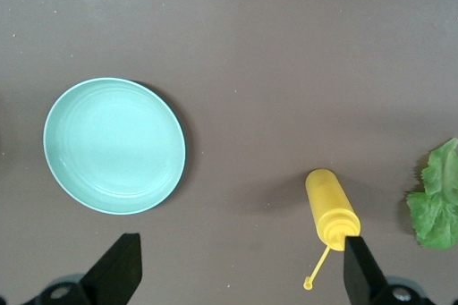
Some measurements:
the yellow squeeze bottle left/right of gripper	right
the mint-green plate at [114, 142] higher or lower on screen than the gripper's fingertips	higher
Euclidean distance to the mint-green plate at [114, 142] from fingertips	39.6 centimeters
